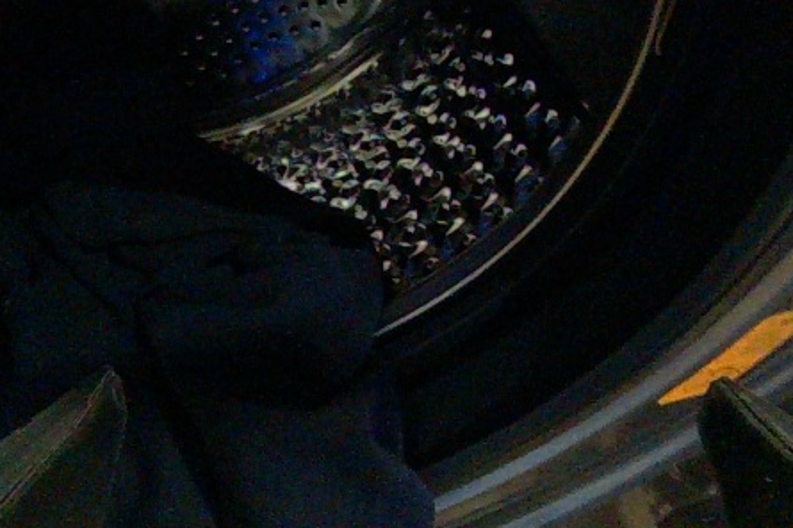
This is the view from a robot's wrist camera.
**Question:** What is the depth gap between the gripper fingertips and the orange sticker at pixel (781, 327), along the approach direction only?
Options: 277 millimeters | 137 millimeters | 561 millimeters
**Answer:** 137 millimeters

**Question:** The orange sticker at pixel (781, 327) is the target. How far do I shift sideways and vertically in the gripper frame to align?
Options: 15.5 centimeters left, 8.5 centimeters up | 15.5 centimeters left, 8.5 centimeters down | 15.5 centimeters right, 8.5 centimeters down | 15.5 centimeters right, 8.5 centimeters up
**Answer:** 15.5 centimeters right, 8.5 centimeters down

